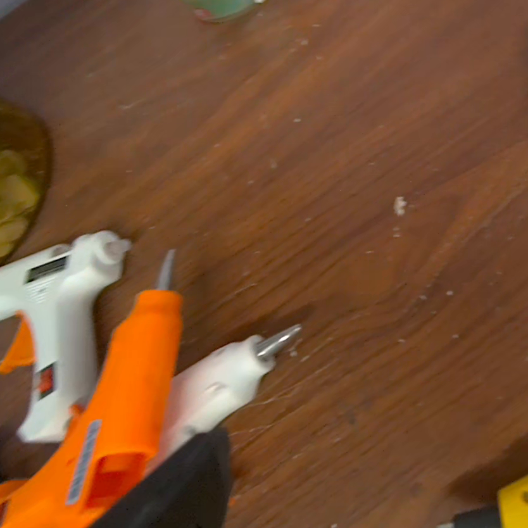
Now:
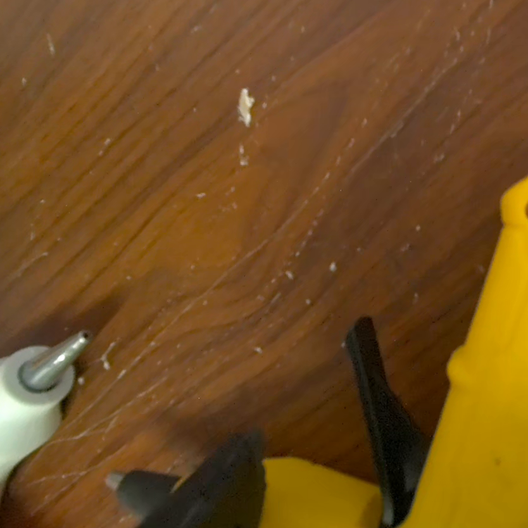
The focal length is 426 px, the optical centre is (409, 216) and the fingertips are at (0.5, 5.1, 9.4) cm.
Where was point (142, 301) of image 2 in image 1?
[323, 313]
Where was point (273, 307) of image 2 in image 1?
[412, 315]
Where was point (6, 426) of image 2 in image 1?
[244, 379]
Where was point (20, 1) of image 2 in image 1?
[254, 138]
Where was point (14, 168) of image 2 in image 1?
[237, 232]
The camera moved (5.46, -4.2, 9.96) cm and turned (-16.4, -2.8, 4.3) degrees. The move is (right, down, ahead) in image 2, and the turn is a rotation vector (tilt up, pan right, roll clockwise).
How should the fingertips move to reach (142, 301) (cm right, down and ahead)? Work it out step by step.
Match in image 1: (323, 313)
Lens distortion: small
Corrected for the turn = (323, 313) rotated by (16.4, 2.8, -4.3) degrees = (349, 194)
Shift in x = 349 - 142 = 207 px
Pixels from centre = 349 - 409 = -60 px
Depth = (focal length · move right - pixels from centre · move ahead) / shift = (426 · 5.46 - (-60) · 9.96) / 207 = (2325.96 - (-597.6)) / 207 = 2923.56 / 207 = 14.1 cm
Right of the camera ≈ -8.9 cm
Down from the camera ≈ 2.7 cm
Offset = (right, down, depth) - fingertips = (-8.9, 2.7, 14.1) - (0.5, 5.1, 9.4) = (-9.4, -2.4, 4.7) cm
Would closing now pinch that exact spot? no
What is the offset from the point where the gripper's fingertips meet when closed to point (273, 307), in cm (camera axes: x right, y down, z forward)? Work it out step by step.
Match in image 1: (412, 315)
Lens distortion: small
Corrected for the turn = (412, 315) rotated by (16.4, 2.8, -4.3) degrees = (435, 190)
Shift in x = 435 - 273 = 162 px
Pixels from centre = 435 - 409 = 26 px
Depth = (focal length · move right - pixels from centre · move ahead) / shift = (426 · 5.46 - 26 · 9.96) / 162 = (2325.96 - 258.96) / 162 = 2067 / 162 = 12.8 cm
Right of the camera = (x - centre x) · depth / focal length = (273 - 409) · 12.8 / 426 = -4.1 cm
Down from the camera = (y - centre y) · depth / focal length = (307 - 216) · 12.8 / 426 = 2.7 cm
Offset = (right, down, depth) - fingertips = (-4.1, 2.7, 12.8) - (0.5, 5.1, 9.4) = (-4.6, -2.4, 3.4) cm
Would closing now pinch that exact spot? no
